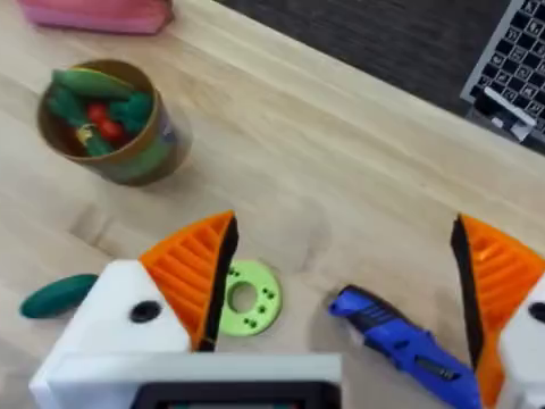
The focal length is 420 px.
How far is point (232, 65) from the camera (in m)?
0.626
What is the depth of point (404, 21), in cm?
176.1
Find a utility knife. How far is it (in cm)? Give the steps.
Pixel: (402, 348)
Endpoints: (396, 368), (424, 330)
Size in the image = √((424 − 396)² + (368 − 330)²) = 47 px
Real size ≈ 5.2 cm
Distance = focal length × real size ÷ size in the image = 420 × 5.2 ÷ 47 = 46.5 cm
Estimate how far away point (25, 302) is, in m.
0.479
